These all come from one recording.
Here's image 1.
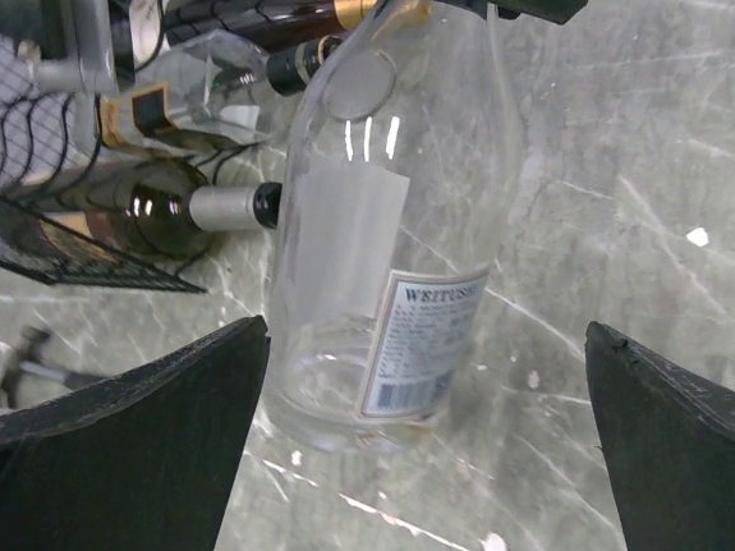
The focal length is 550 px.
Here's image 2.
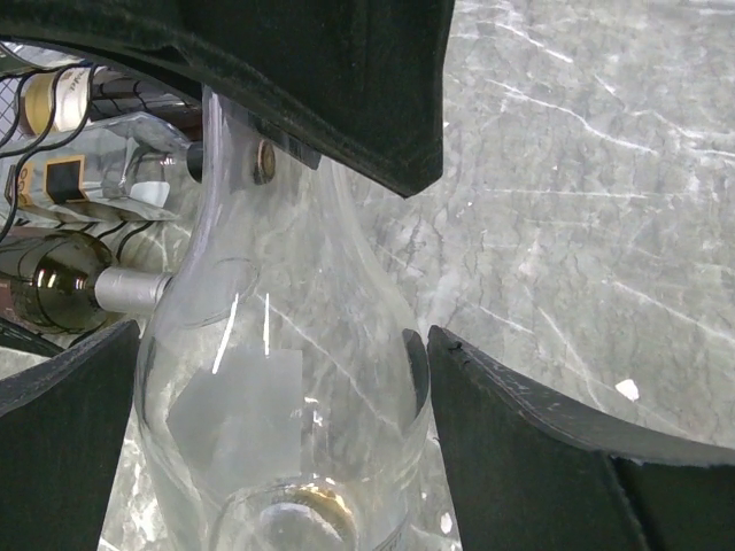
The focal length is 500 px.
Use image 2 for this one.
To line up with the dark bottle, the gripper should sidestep left.
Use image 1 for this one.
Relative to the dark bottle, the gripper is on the right.
